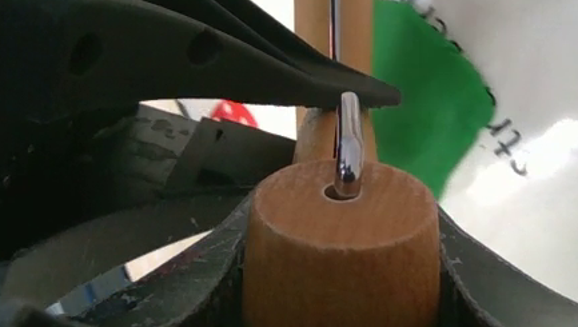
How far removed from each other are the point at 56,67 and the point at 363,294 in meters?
0.06

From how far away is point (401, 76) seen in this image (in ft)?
0.84

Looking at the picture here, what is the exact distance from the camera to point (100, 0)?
0.10m

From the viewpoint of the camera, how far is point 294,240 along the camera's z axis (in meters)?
0.08

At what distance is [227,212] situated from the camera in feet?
0.53

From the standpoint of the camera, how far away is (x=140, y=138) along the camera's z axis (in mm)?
170

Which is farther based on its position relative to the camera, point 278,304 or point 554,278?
point 554,278

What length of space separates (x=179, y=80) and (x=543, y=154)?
153 millimetres

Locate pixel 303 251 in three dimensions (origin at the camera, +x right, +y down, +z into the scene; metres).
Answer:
(0.002, 0.012, 0.079)

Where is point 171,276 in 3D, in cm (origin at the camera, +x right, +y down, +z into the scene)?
(-1.6, 1.6, 8.6)

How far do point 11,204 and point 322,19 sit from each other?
0.10 metres

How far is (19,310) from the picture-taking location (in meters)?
0.04

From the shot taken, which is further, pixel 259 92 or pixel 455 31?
pixel 455 31

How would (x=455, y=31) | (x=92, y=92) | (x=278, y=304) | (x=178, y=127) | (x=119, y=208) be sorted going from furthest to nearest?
(x=455, y=31) → (x=178, y=127) → (x=119, y=208) → (x=92, y=92) → (x=278, y=304)

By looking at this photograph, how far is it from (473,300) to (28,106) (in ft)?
0.24

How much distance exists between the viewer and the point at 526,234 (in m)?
0.23

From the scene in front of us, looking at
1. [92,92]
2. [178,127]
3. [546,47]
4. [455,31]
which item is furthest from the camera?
[455,31]

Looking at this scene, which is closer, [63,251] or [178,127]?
[63,251]

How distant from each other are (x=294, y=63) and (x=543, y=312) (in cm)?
11.4

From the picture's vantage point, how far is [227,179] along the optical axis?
0.526ft

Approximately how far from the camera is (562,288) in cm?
22.1

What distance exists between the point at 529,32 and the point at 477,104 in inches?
1.44

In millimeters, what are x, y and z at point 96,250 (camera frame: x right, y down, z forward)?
(-42, 19, 136)
